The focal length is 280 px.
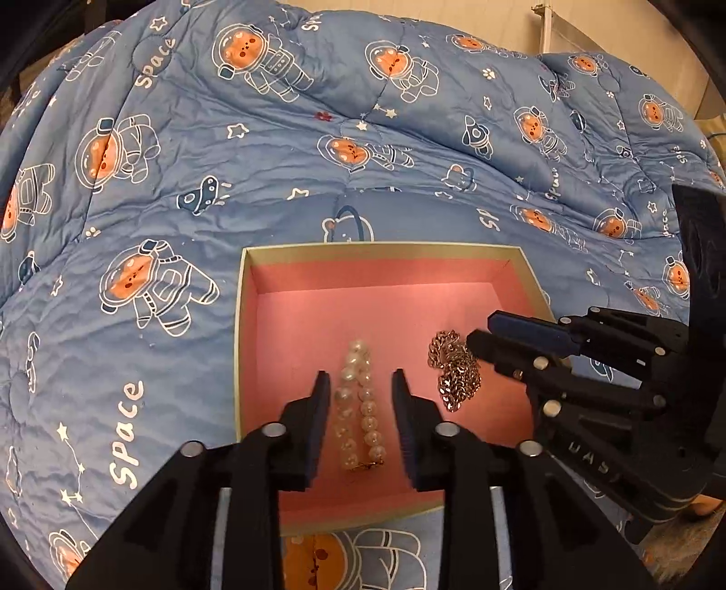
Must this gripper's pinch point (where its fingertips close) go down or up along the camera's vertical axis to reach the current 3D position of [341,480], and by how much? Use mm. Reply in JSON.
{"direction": "down", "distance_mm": 65}

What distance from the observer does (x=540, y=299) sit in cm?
17.1

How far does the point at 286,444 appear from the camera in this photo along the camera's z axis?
74 millimetres

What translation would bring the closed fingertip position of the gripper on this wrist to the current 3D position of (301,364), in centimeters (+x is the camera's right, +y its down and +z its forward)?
(-3.8, 0.2, 3.8)

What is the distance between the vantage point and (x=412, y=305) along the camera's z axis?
8.02 inches

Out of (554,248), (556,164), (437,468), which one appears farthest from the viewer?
(556,164)

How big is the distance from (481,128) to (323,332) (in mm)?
350

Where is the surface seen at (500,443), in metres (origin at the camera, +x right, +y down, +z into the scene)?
(0.097, 0.096, 0.161)

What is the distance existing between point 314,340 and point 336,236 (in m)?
0.084

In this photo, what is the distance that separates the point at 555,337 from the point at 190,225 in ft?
0.937

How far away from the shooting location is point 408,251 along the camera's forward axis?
0.573 feet

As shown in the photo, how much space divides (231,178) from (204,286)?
0.137 meters

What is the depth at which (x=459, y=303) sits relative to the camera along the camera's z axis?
212 millimetres

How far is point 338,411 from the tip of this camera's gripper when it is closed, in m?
0.042

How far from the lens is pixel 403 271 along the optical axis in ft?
0.635

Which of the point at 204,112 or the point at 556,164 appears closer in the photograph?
the point at 204,112

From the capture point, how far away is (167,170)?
21.7 centimetres

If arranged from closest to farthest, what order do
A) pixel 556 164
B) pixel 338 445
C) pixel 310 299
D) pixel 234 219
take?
pixel 338 445
pixel 310 299
pixel 234 219
pixel 556 164

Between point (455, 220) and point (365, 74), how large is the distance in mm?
225

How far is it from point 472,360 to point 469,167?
0.927 ft

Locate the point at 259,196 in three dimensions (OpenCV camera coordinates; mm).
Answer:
(-99, -106, 242)

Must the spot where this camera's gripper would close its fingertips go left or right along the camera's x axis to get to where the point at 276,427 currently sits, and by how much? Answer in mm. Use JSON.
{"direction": "left", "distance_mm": 27}

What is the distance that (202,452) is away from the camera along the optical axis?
0.209 ft

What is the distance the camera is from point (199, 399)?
0.142 metres

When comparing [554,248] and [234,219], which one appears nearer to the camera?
[234,219]

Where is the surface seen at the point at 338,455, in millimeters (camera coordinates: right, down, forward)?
(-14, 86, 144)
